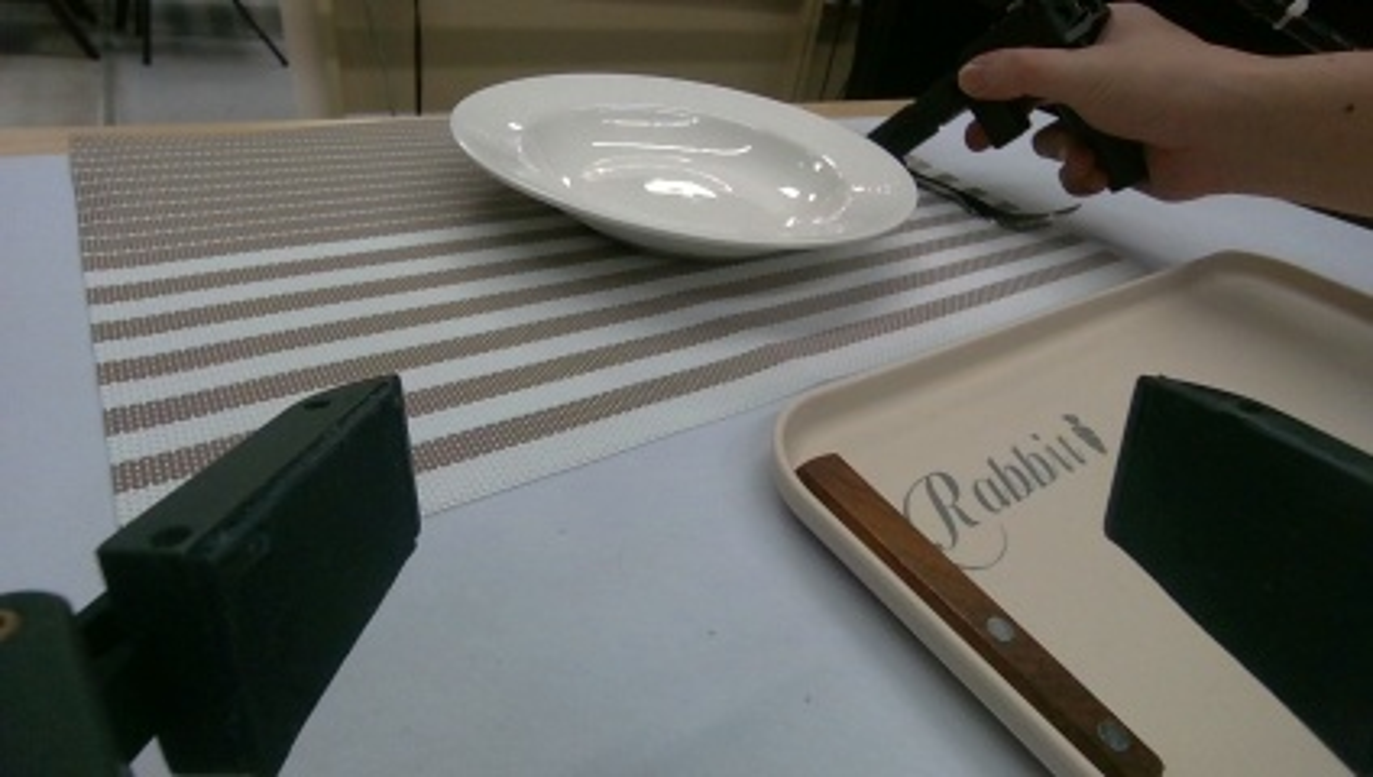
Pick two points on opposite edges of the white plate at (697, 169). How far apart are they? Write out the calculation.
Real size ≈ 19.7 cm
Opposite edges: (456, 130), (912, 206)
Size in pixels = √((912 − 456)² + (206 − 130)²) = 462 px
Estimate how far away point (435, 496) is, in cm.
17.9
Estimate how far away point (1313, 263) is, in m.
0.44
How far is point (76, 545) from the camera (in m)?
0.15
